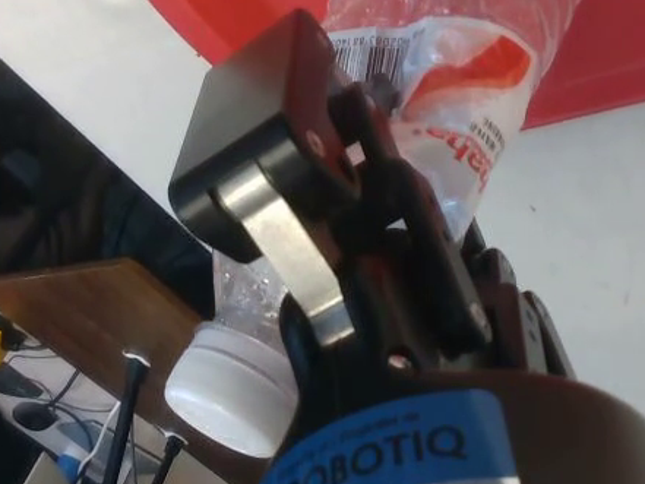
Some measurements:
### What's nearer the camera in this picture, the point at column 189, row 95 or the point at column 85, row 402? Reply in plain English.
The point at column 189, row 95 is the nearer one.

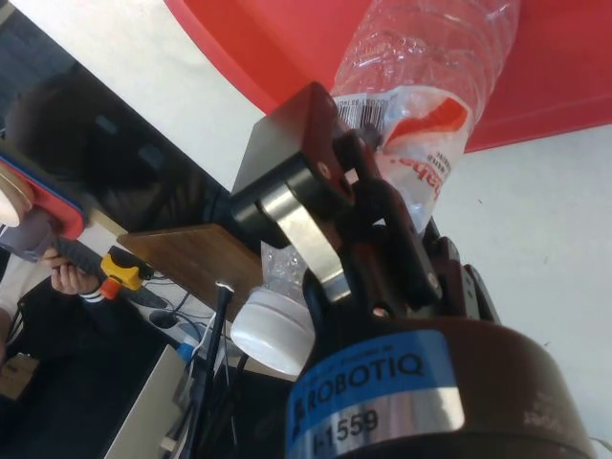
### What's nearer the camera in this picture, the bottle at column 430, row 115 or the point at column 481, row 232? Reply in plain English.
The bottle at column 430, row 115 is the nearer one.

